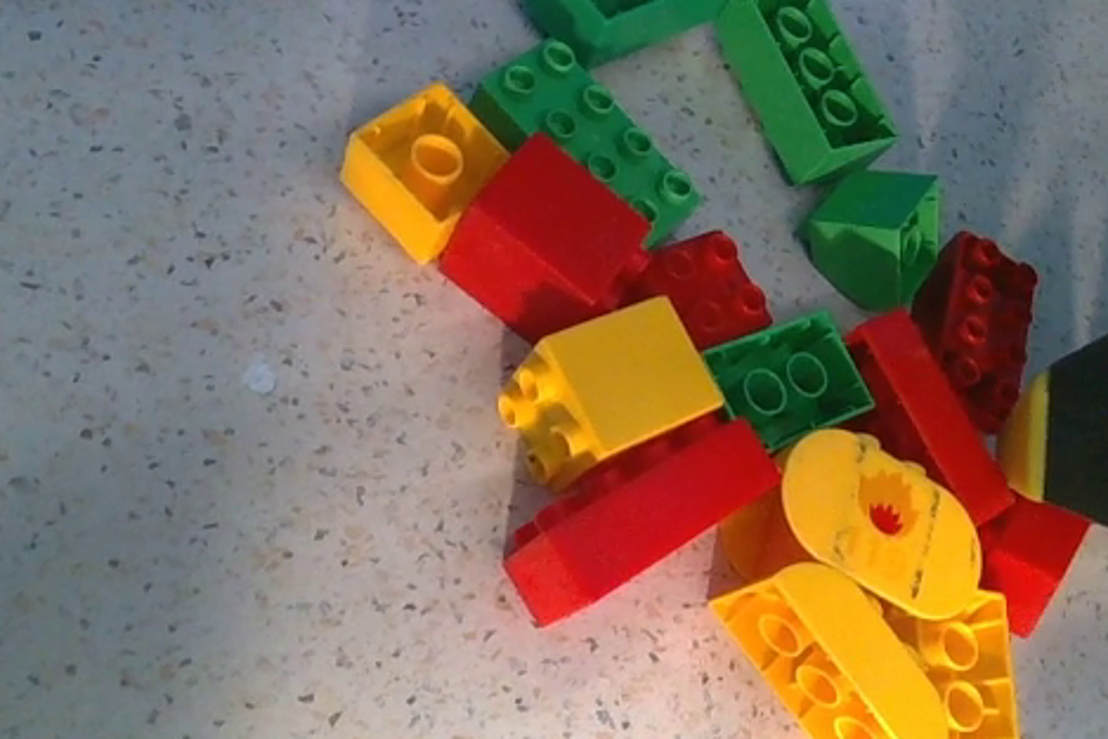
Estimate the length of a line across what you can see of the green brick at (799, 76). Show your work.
Real size ≈ 3.9 cm
Endpoints: (750, 103), (851, 50)
Apparent size = √((851 - 750)² + (103 - 50)²) = 114 px
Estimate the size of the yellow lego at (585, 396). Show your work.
Real size ≈ 4.8 cm
Endpoints: (519, 430), (692, 342)
Apparent size = √((692 - 519)² + (430 - 342)²) = 194 px
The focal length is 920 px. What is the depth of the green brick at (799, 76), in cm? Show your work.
Depth = focal length · real size / apparent size = 920 · 3.9 / 114 = 31.5 cm
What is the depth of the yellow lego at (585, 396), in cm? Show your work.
Depth = focal length · real size / apparent size = 920 · 4.8 / 194 = 22.8 cm
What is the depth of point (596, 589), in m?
0.201
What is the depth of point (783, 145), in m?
0.295
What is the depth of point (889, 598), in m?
0.230
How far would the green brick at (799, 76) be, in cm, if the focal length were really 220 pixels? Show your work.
Depth = focal length · real size / apparent size = 220 · 3.9 / 114 = 7.5 cm
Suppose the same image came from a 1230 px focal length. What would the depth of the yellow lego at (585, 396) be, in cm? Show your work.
Depth = focal length · real size / apparent size = 1230 · 4.8 / 194 = 30.4 cm
